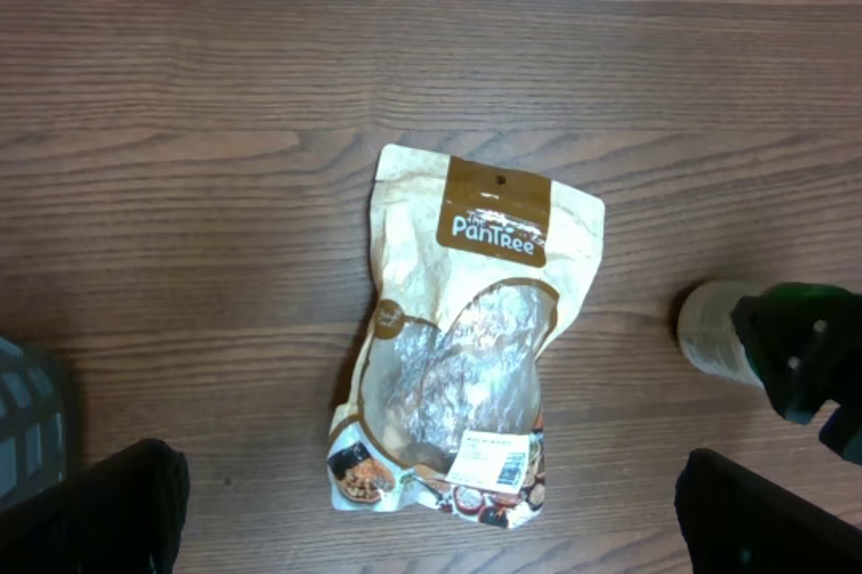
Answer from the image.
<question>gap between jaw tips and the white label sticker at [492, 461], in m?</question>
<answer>0.232 meters</answer>
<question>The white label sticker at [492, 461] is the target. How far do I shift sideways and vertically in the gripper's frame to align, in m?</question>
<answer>right 0.038 meters, then down 0.160 meters</answer>
